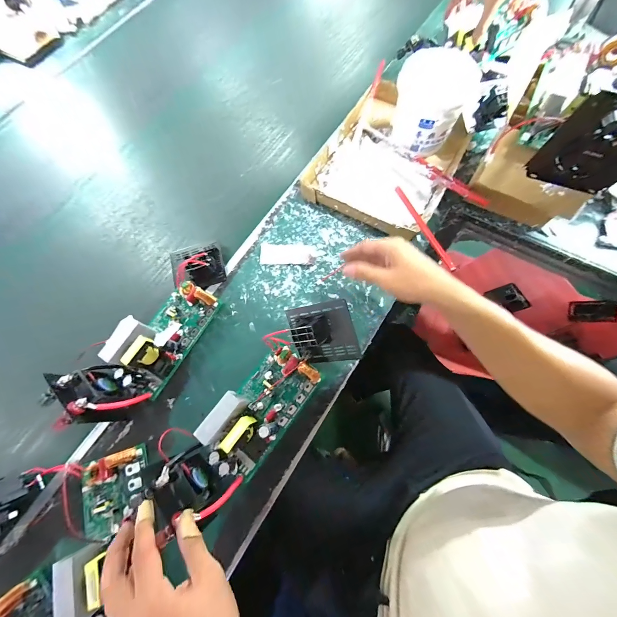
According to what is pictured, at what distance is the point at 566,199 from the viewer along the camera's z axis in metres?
0.369

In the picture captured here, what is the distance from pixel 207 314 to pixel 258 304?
0.085 metres

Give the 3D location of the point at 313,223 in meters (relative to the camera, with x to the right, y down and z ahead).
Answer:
(0.009, -0.160, 0.515)

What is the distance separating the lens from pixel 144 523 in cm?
25.7

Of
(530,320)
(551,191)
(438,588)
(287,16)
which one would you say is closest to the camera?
(438,588)

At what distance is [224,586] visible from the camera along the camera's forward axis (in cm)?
25.4

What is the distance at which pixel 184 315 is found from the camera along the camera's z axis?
1.545 feet

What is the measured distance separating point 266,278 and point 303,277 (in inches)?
2.57

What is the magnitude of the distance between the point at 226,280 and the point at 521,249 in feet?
1.762

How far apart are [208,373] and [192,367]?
0.030 meters

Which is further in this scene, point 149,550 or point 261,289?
point 261,289

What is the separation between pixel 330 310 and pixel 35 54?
117.6 cm

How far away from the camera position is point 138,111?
1.240 m

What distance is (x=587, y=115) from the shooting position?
10.86 inches

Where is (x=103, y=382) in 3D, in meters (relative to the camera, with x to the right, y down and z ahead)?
(-0.304, 0.109, 0.405)

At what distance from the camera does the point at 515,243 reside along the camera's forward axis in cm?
49.2

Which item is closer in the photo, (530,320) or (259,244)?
(259,244)

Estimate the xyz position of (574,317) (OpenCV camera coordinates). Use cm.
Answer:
(77.8, 2.8, 79.9)

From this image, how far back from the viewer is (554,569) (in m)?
0.221

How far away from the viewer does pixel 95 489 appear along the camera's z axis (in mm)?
389

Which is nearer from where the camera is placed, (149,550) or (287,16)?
(149,550)

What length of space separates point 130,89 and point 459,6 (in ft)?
4.069

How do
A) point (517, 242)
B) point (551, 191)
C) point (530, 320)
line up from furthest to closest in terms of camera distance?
point (530, 320)
point (517, 242)
point (551, 191)
